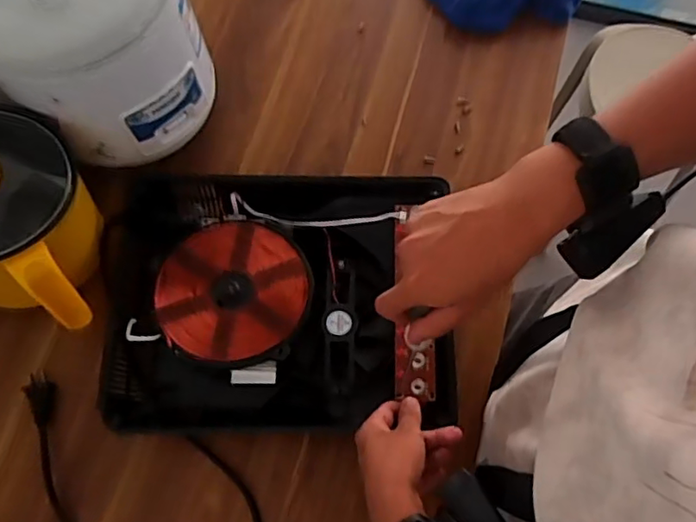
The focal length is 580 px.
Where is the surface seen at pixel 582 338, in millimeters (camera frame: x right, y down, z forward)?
(144, 48, 337)

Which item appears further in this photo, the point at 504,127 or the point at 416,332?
the point at 504,127

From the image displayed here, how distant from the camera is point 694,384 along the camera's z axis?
25.4 cm

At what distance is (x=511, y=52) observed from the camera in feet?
2.514

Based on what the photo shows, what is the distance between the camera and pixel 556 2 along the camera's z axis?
75.6cm

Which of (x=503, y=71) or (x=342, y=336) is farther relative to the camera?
(x=503, y=71)

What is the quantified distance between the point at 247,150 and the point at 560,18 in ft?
1.459

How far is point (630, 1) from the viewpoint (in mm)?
1721

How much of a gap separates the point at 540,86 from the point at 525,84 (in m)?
0.019

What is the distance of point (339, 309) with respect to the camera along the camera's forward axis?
23.41 inches

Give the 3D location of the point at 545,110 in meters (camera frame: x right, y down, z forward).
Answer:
(0.253, -0.188, 0.736)

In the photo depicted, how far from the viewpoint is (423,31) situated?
2.623 feet

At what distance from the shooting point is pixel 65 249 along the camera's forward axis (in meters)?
0.654

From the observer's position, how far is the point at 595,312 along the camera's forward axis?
357mm

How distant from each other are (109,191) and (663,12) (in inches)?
66.67

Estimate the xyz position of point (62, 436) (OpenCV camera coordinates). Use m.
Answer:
(-0.290, 0.182, 0.600)

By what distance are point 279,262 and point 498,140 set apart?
0.312 metres

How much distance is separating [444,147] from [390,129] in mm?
71

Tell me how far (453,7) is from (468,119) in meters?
0.155

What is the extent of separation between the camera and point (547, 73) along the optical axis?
762 millimetres

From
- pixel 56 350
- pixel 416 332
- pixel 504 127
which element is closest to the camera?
pixel 416 332

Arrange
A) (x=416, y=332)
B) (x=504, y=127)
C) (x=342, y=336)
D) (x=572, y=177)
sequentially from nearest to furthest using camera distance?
(x=572, y=177)
(x=416, y=332)
(x=342, y=336)
(x=504, y=127)
